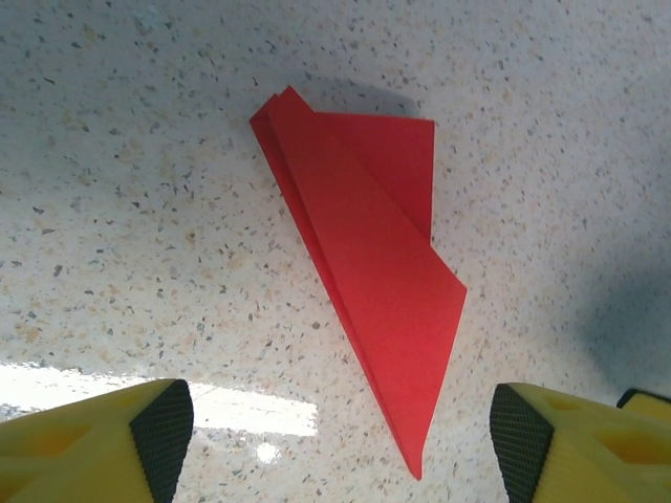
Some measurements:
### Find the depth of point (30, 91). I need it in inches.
Roughly 5.3 in.

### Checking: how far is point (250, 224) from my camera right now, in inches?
The camera is 6.7 in from point (250, 224).

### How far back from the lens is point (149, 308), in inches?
I'd say 6.3 in.

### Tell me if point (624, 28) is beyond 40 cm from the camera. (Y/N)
N.

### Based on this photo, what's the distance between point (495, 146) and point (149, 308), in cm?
I'd say 18.4 cm.

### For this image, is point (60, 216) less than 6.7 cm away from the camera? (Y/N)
N.

